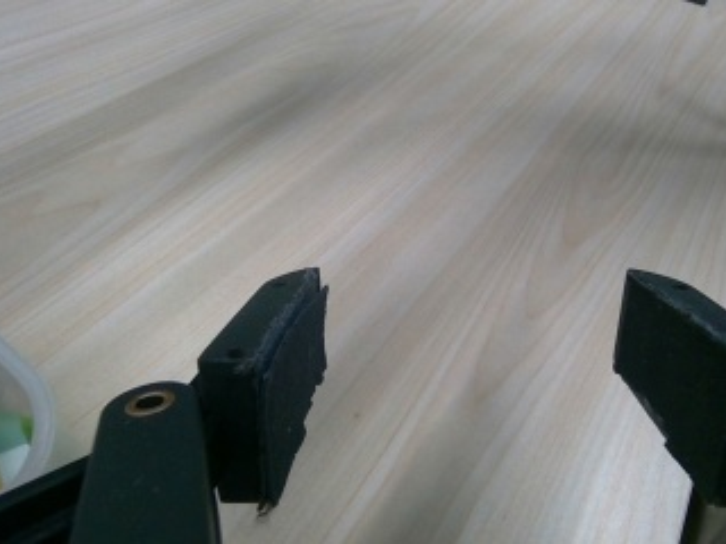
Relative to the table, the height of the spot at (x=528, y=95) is 0 mm.
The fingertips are 59 mm off the table.
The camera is 151 mm above the table.
